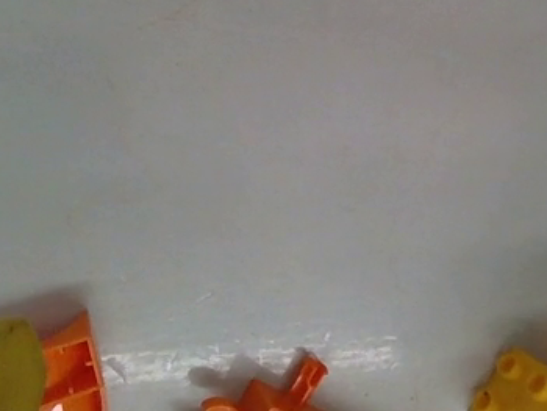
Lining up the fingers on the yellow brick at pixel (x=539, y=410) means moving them 68 millimeters right and 111 millimeters down.
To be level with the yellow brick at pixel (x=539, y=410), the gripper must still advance 78 millimeters.
